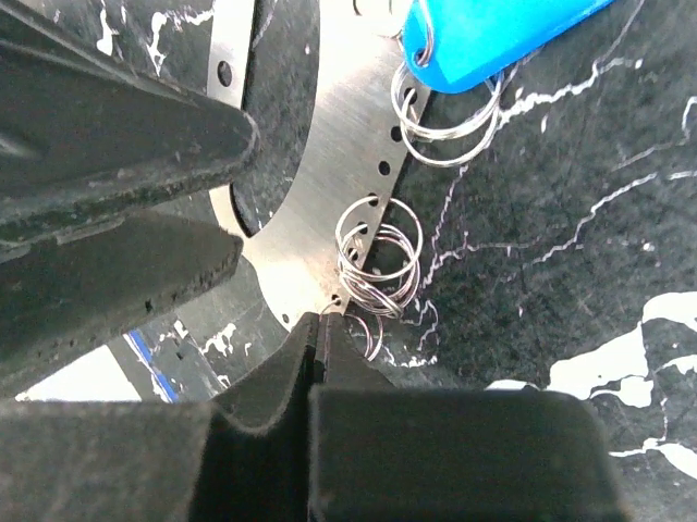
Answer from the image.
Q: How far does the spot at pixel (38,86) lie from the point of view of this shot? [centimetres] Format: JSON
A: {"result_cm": 7.2}
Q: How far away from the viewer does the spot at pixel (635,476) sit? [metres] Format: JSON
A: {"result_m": 0.117}
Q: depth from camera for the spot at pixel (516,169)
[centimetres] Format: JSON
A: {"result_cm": 10.8}
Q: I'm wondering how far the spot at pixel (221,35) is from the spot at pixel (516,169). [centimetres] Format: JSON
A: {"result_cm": 10.4}
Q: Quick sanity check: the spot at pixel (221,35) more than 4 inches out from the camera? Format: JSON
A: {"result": true}
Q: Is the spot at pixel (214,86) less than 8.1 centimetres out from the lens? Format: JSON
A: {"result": false}
